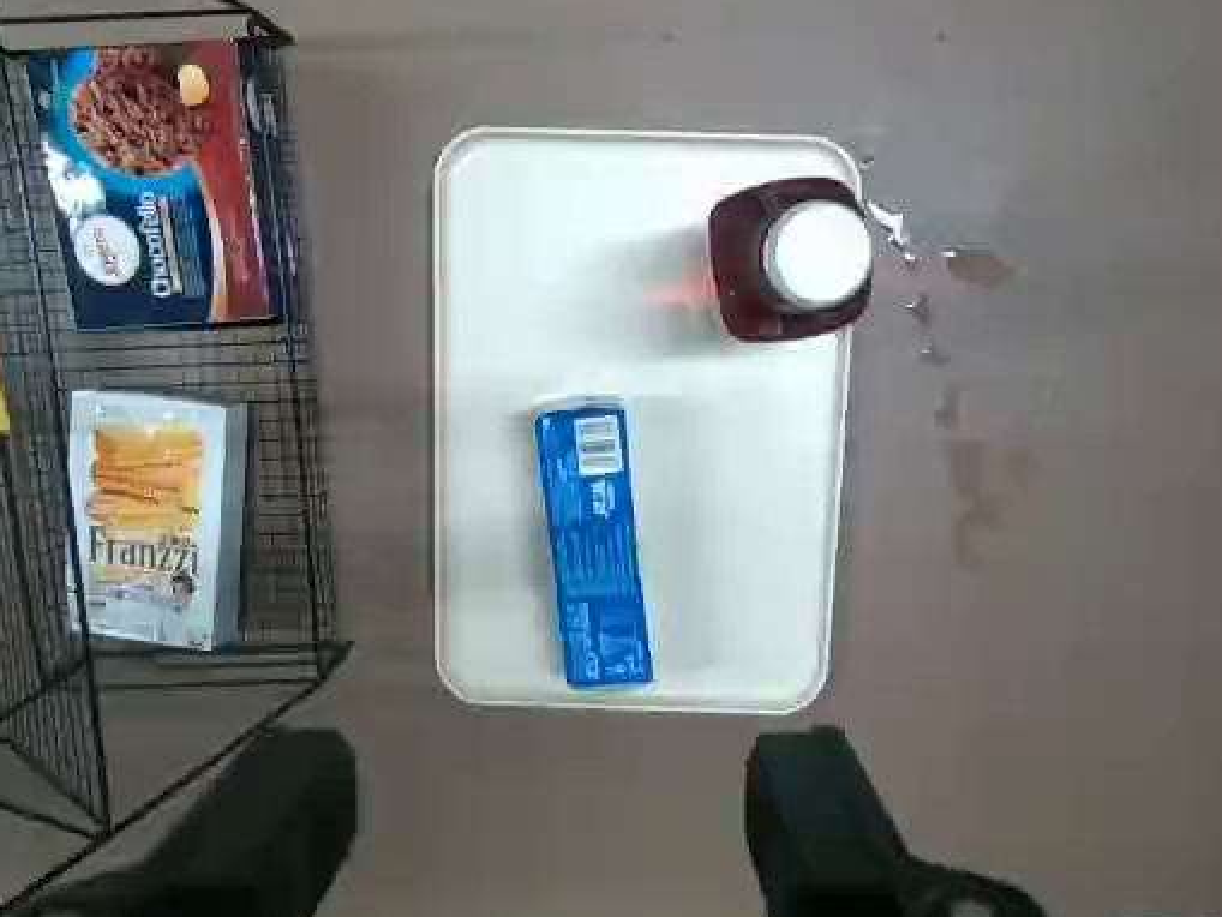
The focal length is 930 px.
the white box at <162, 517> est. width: 3.9 in
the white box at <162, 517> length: 6.2 in
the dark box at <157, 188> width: 4.7 in
